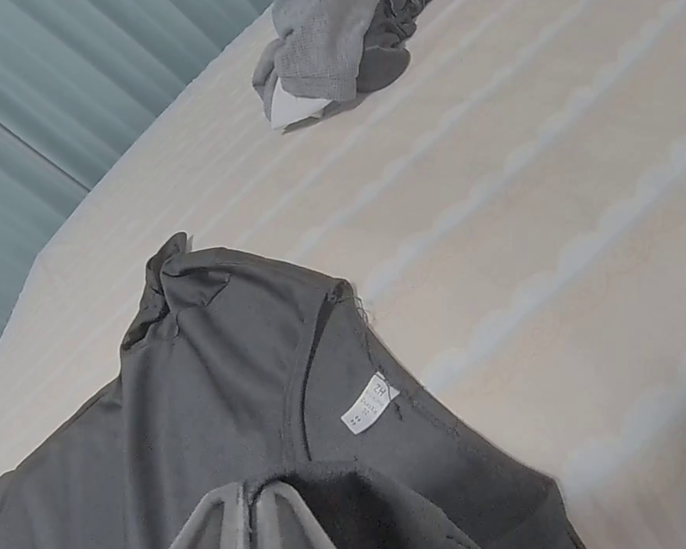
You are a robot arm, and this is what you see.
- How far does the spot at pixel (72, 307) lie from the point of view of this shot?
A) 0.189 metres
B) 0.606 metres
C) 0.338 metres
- B
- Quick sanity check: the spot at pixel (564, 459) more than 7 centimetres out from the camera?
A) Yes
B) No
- A
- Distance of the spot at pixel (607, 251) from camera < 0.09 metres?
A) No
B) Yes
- A
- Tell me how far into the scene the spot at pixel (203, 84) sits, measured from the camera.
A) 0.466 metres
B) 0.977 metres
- B
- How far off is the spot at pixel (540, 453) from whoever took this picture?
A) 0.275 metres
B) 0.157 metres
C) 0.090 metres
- B
